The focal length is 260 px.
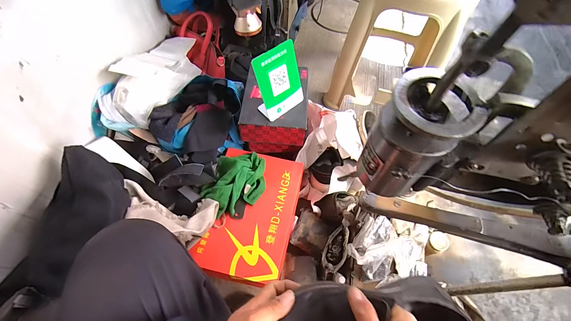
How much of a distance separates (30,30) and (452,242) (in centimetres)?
108.3

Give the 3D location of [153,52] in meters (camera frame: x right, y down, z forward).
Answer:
(-0.392, -0.322, 0.766)

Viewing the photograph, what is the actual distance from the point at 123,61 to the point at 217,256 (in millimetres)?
554

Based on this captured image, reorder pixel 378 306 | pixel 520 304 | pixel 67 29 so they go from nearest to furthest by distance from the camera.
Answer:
pixel 378 306 < pixel 67 29 < pixel 520 304

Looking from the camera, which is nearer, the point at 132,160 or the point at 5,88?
the point at 5,88

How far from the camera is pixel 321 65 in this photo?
3.405 feet

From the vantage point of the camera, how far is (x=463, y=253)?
720 millimetres

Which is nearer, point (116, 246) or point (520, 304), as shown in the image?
point (116, 246)

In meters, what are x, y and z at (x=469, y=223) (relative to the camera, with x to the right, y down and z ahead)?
(0.222, 0.076, 0.310)

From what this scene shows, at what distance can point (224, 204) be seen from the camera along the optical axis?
60.9 centimetres

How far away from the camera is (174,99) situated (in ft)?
2.341

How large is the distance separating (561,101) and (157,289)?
0.399 meters

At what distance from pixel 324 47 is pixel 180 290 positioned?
104.9cm

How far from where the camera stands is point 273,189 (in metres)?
0.662

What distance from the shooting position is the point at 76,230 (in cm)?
51.6

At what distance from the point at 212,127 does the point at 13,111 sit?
0.375m

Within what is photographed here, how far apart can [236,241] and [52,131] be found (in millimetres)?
469

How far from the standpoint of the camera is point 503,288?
1.285 ft

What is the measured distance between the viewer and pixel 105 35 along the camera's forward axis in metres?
0.633

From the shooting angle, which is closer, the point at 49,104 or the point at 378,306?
the point at 378,306

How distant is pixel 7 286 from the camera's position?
20.29 inches

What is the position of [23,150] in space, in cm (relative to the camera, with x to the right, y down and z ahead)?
(-53.3, -2.1, 52.5)

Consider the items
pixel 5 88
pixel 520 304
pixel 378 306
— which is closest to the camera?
pixel 378 306
